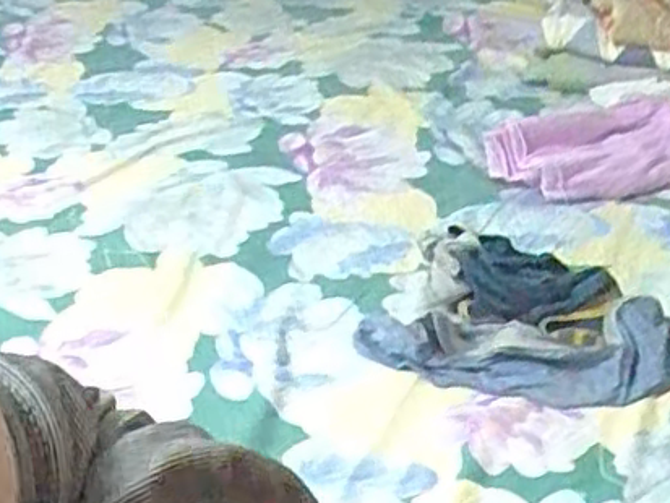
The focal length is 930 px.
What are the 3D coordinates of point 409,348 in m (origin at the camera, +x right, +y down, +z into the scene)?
(0.081, 0.105, 1.010)

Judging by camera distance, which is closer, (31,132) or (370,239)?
(370,239)

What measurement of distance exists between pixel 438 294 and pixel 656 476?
0.330 m

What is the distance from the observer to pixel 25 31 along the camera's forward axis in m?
1.963

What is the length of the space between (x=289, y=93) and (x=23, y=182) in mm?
500

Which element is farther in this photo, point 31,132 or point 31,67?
point 31,67

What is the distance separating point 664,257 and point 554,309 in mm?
222

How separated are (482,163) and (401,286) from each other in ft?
1.107

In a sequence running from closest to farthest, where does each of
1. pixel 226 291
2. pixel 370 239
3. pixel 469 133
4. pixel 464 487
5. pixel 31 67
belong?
1. pixel 464 487
2. pixel 226 291
3. pixel 370 239
4. pixel 469 133
5. pixel 31 67

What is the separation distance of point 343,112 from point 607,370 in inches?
28.69

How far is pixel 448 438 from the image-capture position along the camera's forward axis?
92.7 centimetres

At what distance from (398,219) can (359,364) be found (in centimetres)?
33.5

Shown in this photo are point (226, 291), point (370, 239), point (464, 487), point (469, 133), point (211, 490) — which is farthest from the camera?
point (469, 133)

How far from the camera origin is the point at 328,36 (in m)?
1.855

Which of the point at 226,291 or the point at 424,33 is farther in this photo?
the point at 424,33

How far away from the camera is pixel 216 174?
4.623ft

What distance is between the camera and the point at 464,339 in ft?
3.526

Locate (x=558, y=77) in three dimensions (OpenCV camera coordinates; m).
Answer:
(0.396, -0.308, 1.646)

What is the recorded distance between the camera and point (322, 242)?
126.2 cm

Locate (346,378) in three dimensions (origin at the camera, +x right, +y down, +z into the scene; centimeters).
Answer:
(1.2, 13.8, 101.0)

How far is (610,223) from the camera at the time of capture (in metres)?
1.286

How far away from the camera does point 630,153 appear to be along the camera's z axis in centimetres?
139.8

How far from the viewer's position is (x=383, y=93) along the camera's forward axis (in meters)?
1.633
